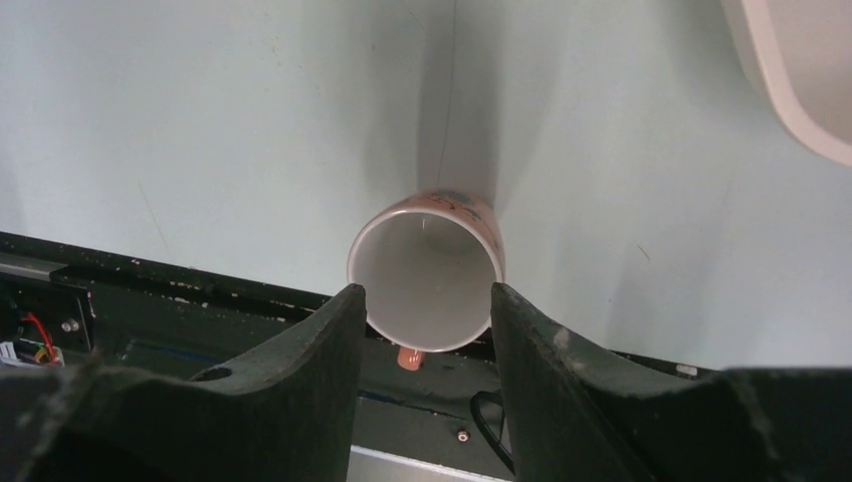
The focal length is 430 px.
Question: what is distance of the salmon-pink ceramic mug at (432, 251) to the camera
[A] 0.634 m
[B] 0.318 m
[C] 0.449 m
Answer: B

